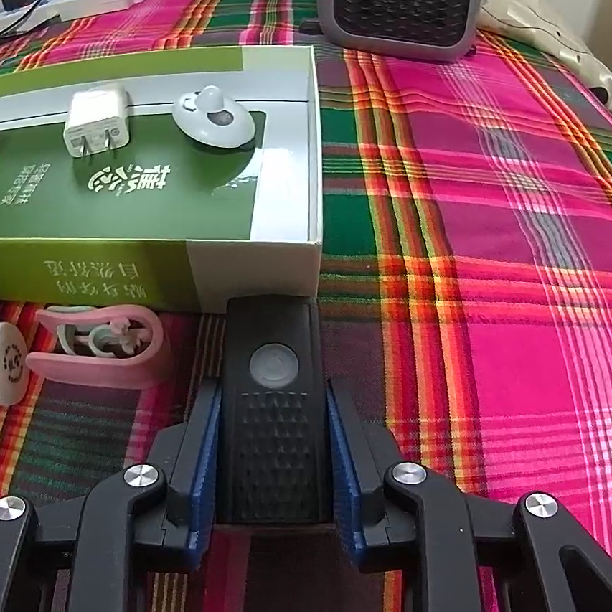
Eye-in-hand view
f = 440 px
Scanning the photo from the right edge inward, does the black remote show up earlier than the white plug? Yes.
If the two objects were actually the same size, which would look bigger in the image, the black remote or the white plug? The black remote.
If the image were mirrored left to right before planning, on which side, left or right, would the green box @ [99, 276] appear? Right.
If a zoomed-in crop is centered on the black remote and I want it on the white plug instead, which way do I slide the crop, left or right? Left.
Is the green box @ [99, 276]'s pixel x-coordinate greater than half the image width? No.
